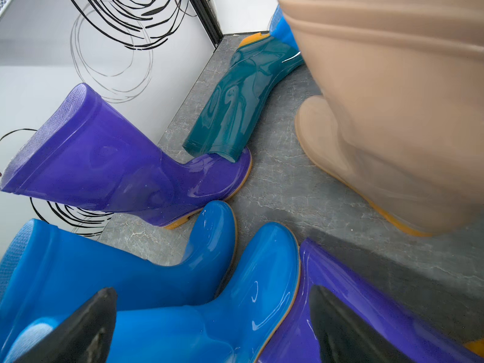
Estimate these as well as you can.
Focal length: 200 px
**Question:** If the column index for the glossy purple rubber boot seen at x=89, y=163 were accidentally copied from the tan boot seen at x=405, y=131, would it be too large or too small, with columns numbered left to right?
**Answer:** too large

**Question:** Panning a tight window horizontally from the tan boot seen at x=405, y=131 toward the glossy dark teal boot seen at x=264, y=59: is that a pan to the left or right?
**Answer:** left

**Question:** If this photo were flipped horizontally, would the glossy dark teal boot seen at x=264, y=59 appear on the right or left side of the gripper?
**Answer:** left

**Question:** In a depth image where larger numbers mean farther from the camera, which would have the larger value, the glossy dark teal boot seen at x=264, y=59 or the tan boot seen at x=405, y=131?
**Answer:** the glossy dark teal boot

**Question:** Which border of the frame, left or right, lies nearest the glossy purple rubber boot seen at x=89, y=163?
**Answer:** left

